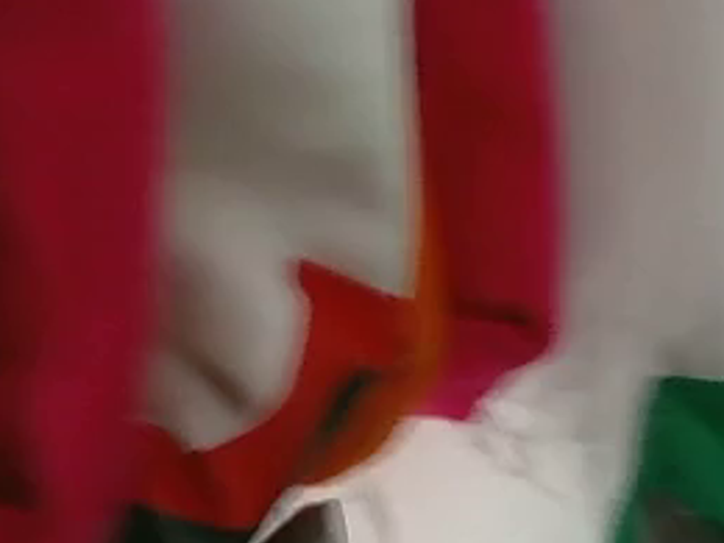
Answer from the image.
### Which is at a greater distance from the camera, the spot at column 374, row 199 or the spot at column 421, row 126? Use a full sentence.
From the camera's viewpoint, the farther of the spot at column 374, row 199 and the spot at column 421, row 126 is the spot at column 421, row 126.

### please estimate depth for the spot at column 474, row 154
Answer in mm. Use a full sentence.
The camera is separated from the spot at column 474, row 154 by 155 mm.

### The spot at column 15, row 59 is how far from the camera, in mm? Use a full sentence.
The estimated depth of the spot at column 15, row 59 from the camera is 88 mm.

### Distance of the spot at column 20, row 405 from the lens, in mm? Use a full sentence.
From where the picture was taken, the spot at column 20, row 405 is about 88 mm away.

